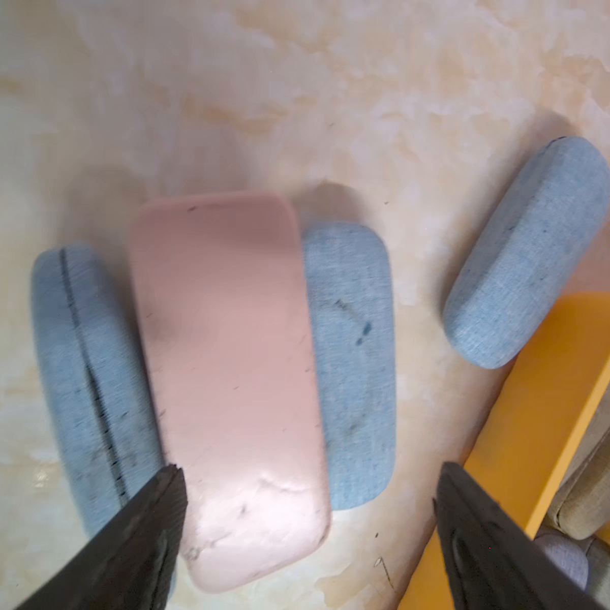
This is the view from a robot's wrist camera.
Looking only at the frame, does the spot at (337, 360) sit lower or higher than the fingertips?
higher
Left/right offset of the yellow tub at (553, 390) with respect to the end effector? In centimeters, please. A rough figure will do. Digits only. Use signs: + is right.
16
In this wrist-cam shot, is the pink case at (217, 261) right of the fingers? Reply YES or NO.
NO
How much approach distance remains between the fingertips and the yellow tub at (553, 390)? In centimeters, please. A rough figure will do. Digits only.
11
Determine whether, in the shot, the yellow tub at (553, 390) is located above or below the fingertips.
above
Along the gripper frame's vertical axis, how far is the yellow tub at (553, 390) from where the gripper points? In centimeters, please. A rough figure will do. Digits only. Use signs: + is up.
-6
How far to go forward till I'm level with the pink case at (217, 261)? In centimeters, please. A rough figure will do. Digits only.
6
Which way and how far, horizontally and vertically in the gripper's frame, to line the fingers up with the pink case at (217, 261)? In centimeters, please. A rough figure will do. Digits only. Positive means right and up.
(-3, 4)
